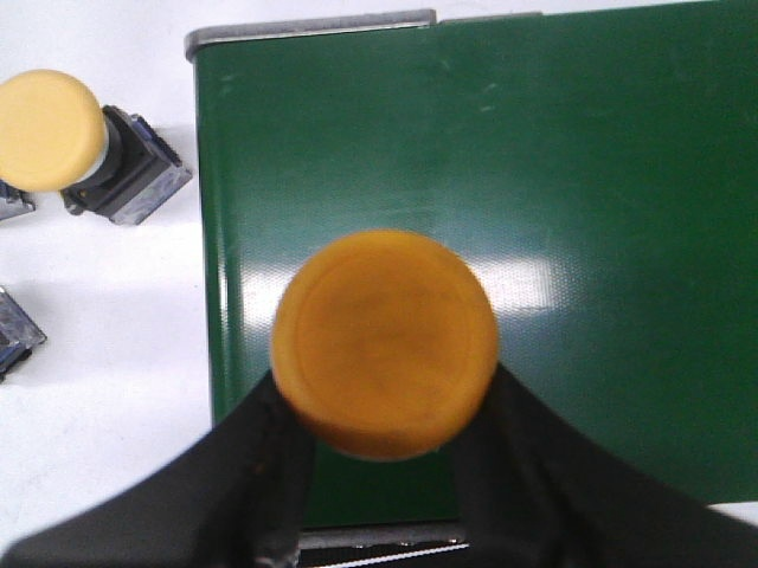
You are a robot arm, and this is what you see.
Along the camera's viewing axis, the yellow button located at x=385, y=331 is 97 mm out.
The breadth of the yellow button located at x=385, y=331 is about 38 mm.
